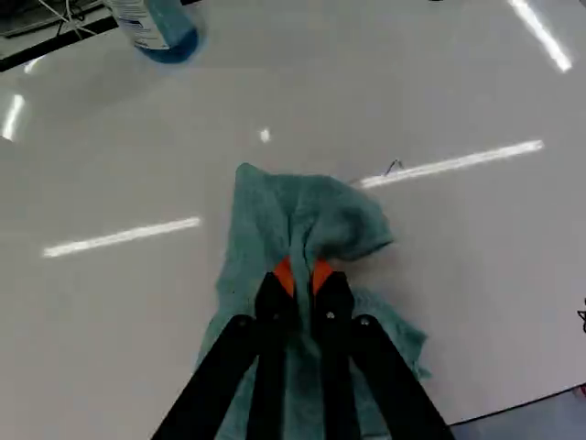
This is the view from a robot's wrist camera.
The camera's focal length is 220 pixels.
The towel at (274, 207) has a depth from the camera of 19.9 cm.
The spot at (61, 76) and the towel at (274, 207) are 42.2 cm apart.
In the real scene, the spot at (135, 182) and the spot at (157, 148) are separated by 4.9 cm, point to point.
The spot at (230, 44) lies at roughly 30.4 cm from the camera.
